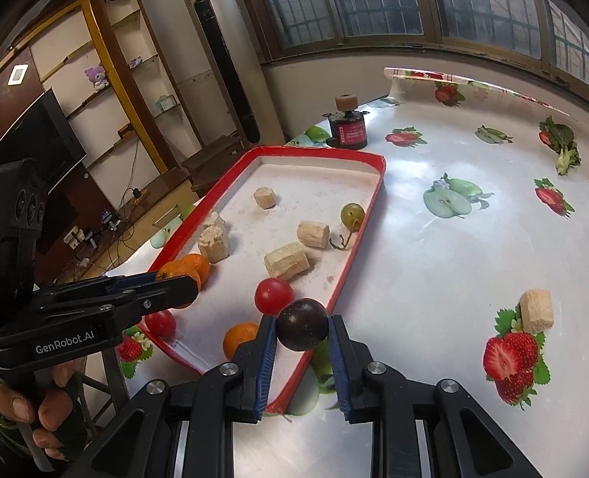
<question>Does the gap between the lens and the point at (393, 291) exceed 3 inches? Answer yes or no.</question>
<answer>Yes.</answer>
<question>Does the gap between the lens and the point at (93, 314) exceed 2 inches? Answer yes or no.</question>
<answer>Yes.</answer>
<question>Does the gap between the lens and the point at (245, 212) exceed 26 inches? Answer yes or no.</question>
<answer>No.</answer>
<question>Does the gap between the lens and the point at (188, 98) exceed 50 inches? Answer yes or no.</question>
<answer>Yes.</answer>
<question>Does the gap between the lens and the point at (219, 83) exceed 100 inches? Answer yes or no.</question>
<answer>No.</answer>
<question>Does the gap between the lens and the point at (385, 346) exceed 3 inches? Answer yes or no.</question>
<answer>Yes.</answer>
